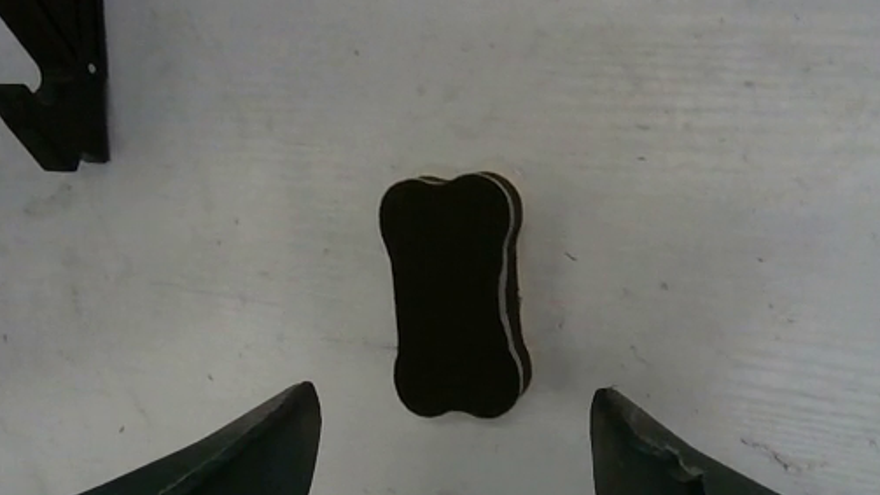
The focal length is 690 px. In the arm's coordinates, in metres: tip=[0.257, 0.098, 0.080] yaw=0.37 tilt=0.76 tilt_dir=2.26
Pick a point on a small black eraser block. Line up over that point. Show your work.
Small black eraser block: pixel (455, 292)
Where the gripper would land: (510, 358)
Gap right in the image ≈ -0.017 m
Gap up in the image ≈ 0.018 m
Image right, in the arm's axes = (cos(yaw), sin(yaw)) = (cos(0.37), sin(0.37)) = (0.932, 0.362)
Image up, in the arm's axes = (-sin(yaw), cos(yaw)) = (-0.362, 0.932)
Move = gap right × image right + gap up × image up = -0.017 × (0.932, 0.362) + 0.018 × (-0.362, 0.932) = (-0.022, 0.011) m
Goal = tip + move = (0.257, 0.098) + (-0.022, 0.011) = (0.235, 0.109) m
Distance to move = √((-0.022)² + 0.011²) = 0.025 m
Already lined up (within 0.02 m)? 0.025 ≥ 0.02, so no
